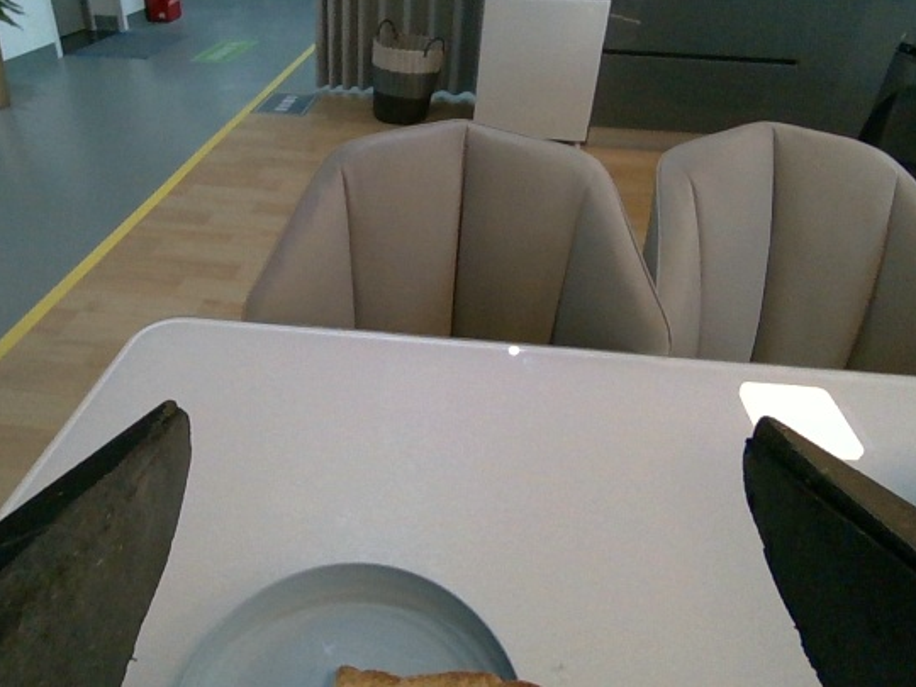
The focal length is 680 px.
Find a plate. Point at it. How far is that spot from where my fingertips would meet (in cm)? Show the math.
Where the fingertips would meet: pixel (462, 432), depth ≈ 10.2 cm
Plate: pixel (307, 619), depth ≈ 44.0 cm
Forward = object depth − fingertip depth = 44.0 − 10.2 = 33.8 cm
Right of the fingertips ≈ -7.1 cm
Down from the fingertips ≈ 19.4 cm
Distance = √(forward² + right² + down²) = √(33.8² + (-7.1)² + 19.4²) = 39.6 cm
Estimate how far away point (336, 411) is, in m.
0.638
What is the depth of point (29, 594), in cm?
6.4
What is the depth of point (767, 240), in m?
0.822
